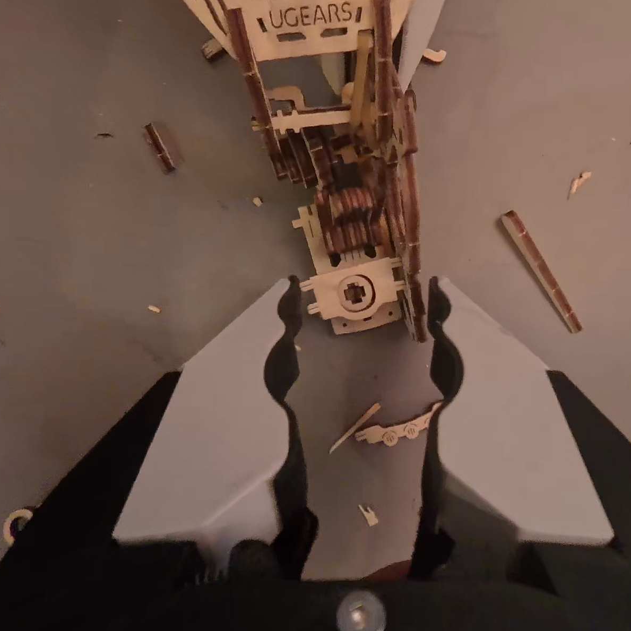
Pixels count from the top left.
The range from the camera to the round hub at 355,297 is 14.9 centimeters.
The difference in camera distance, the model at 341,121 minus pixel 345,11, is 2.3 centimeters.
The range from the camera to pixel 113,362 is 17.6 centimeters.
Pixel 284,24 lies at roughly 10.0 centimeters from the camera.
The camera is separated from pixel 61,454 by 17.8 centimeters.
Along the camera's viewing axis, pixel 496,94 is 15.9 centimeters out.
The depth at pixel 256,466 is 7.3 centimeters.
Relative to the camera, pixel 459,174 sits at a depth of 16.0 centimeters.
